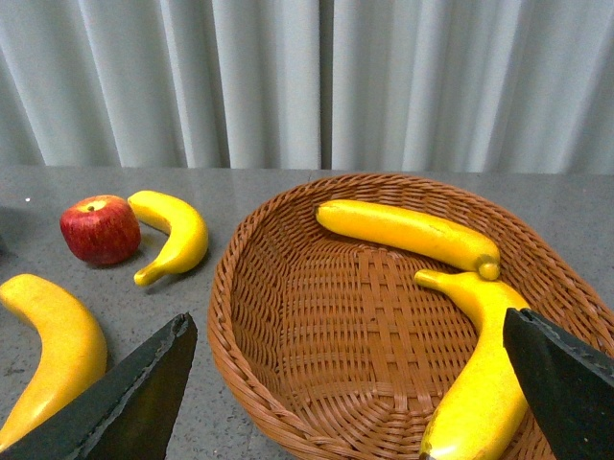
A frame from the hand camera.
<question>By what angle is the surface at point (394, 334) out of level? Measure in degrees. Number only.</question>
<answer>1</answer>
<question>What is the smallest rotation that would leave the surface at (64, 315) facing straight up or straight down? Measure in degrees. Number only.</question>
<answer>7</answer>
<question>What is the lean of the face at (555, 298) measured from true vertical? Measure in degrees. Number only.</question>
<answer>19</answer>
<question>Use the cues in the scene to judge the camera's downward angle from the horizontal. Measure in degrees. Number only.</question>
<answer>29</answer>
